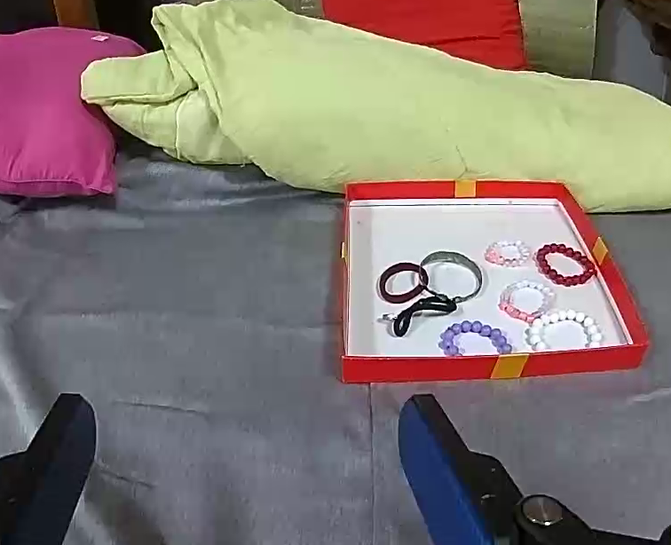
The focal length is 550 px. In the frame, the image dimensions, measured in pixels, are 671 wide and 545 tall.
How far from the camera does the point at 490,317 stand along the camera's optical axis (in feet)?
1.573

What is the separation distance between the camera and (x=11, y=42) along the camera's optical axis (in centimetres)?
69.4

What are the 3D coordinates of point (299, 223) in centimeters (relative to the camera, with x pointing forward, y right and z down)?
(63.3, -4.2, -5.7)

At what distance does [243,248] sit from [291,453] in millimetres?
279

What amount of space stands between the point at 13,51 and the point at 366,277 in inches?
24.60

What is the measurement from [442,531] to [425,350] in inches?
14.65

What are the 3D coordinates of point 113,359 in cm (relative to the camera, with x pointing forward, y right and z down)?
(45.1, -19.6, 7.9)

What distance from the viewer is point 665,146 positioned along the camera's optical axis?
591 millimetres

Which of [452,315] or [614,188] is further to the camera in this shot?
[614,188]

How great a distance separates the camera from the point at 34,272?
1.861ft

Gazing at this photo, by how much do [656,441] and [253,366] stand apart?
34.2cm

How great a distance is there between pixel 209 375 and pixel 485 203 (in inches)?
14.83

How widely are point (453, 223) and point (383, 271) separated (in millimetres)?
113

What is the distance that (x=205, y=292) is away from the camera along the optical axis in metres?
0.532

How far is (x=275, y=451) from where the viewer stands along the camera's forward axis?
38.0 cm

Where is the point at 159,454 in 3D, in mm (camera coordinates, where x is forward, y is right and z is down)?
(373, -127, 137)

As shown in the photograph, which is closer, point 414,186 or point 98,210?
point 414,186

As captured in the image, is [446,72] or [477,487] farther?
[446,72]

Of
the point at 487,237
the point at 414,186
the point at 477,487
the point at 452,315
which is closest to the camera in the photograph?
the point at 477,487

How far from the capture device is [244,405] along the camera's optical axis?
415 mm

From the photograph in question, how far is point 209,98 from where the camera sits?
1.976 feet

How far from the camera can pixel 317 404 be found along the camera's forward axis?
417 mm

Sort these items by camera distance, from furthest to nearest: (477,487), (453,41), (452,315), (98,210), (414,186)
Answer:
1. (453,41)
2. (98,210)
3. (414,186)
4. (452,315)
5. (477,487)
